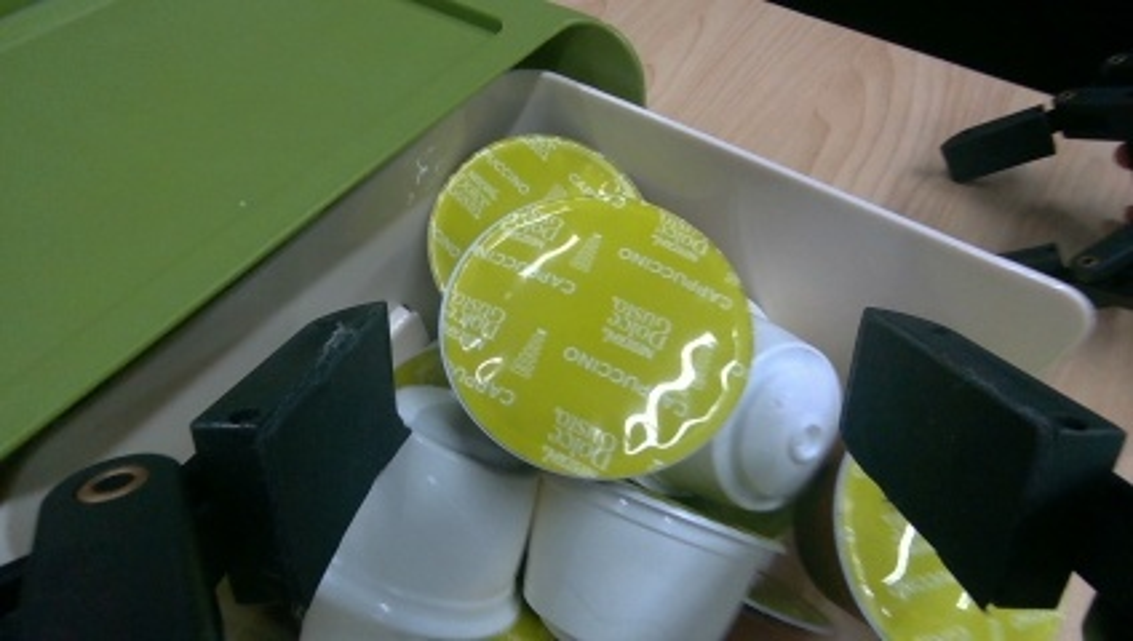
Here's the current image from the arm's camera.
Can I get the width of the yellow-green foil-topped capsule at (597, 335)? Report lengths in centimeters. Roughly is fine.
5 centimeters
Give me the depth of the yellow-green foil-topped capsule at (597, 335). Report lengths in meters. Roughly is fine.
0.10 meters
